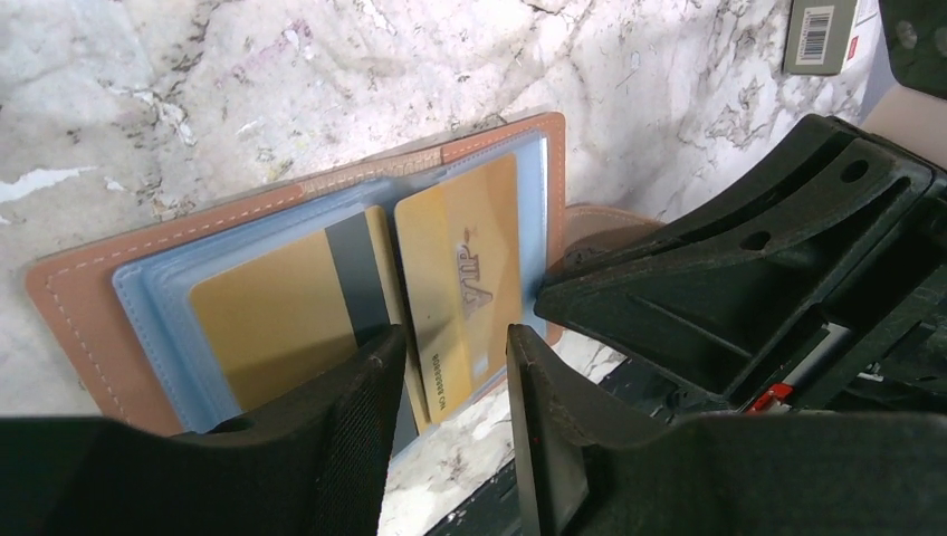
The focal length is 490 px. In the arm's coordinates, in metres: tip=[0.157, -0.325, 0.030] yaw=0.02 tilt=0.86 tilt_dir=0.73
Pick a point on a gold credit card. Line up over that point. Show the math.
Gold credit card: at (458, 218)
Going straight down, the gripper lands at: (432, 321)
Offset right in the picture ≈ 0.012 m
Offset up in the picture ≈ 0.033 m
Picture right, in the arm's axes = (cos(yaw), sin(yaw)) = (cos(0.02), sin(0.02)) = (1.000, 0.020)
Picture up, in the arm's axes = (-sin(yaw), cos(yaw)) = (-0.020, 1.000)
Move = offset right · picture right + offset up · picture up = 0.012 · (1.000, 0.020) + 0.033 · (-0.020, 1.000) = (0.011, 0.033) m
New position = tip + move = (0.157, -0.325) + (0.011, 0.033) = (0.168, -0.292) m
Length of the move = √(0.011² + 0.033²) = 0.035 m
Already lined up (within 0.02 m)? 0.035 ≥ 0.02, so no
